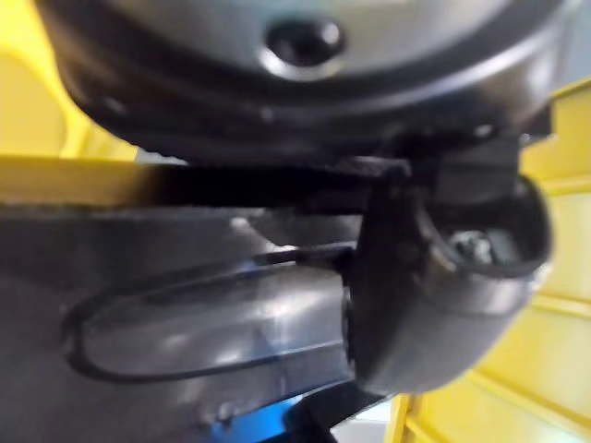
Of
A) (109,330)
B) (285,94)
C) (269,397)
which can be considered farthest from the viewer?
(269,397)

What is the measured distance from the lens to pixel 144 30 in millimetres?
41

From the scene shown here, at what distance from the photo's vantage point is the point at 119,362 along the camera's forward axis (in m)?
0.07

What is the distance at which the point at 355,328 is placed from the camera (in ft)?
0.26

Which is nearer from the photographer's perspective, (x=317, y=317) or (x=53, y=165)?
(x=53, y=165)

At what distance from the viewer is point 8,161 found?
6.1 centimetres

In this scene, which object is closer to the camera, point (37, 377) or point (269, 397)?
point (37, 377)

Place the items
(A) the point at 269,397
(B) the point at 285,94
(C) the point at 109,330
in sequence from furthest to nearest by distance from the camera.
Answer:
(A) the point at 269,397 → (C) the point at 109,330 → (B) the point at 285,94

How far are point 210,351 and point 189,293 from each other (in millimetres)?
21

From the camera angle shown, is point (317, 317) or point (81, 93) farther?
point (317, 317)

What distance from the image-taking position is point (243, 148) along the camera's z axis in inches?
2.13

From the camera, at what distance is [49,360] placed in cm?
6.4

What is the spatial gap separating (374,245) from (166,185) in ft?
0.17

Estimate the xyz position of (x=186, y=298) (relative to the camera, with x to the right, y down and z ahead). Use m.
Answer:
(-0.032, 0.016, 0.072)

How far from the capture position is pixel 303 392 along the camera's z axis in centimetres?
10.2

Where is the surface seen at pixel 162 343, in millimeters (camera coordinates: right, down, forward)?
(-39, 29, 74)

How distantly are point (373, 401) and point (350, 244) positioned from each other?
2.91 inches

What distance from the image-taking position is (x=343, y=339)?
9.5cm

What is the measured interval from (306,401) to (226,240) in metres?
0.07

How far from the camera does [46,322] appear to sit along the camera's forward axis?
0.06 m

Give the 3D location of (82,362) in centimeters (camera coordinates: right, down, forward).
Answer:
(-5.6, 3.1, 6.8)

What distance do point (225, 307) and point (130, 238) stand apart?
0.03m

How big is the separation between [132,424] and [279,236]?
0.234 feet
